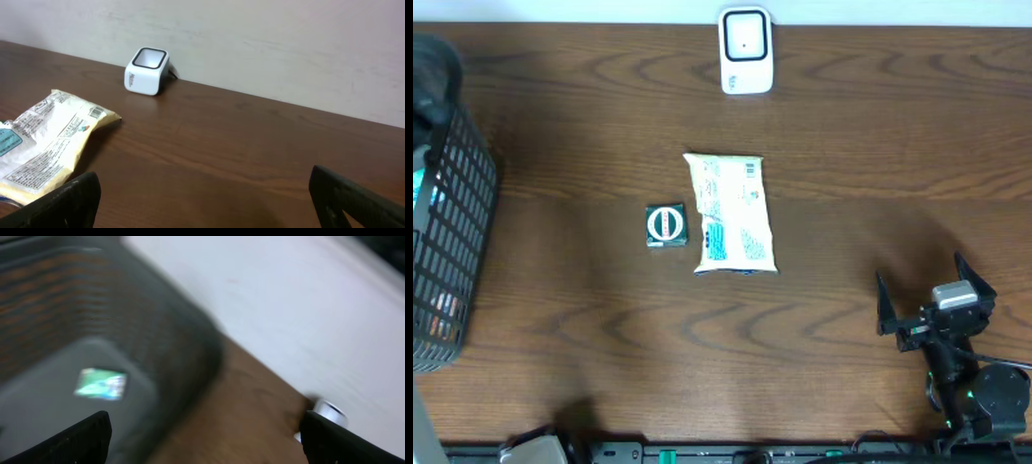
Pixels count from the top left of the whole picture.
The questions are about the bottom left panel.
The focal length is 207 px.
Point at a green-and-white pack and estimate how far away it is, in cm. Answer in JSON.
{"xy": [101, 383], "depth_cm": 42.9}
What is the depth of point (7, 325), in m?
0.296
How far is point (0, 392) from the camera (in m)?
0.359
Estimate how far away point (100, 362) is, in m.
0.451
